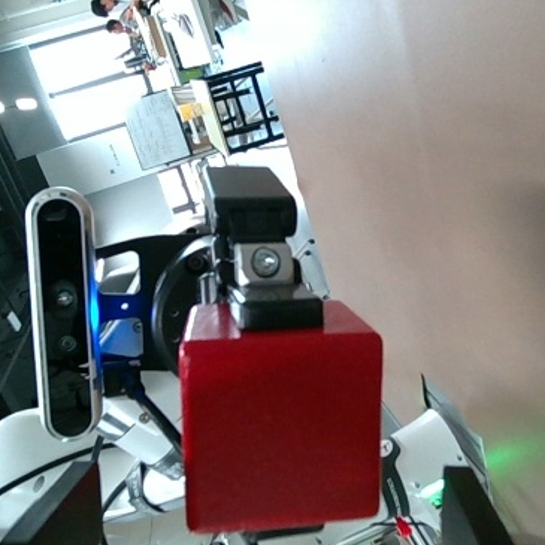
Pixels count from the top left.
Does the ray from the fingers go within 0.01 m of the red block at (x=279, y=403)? no
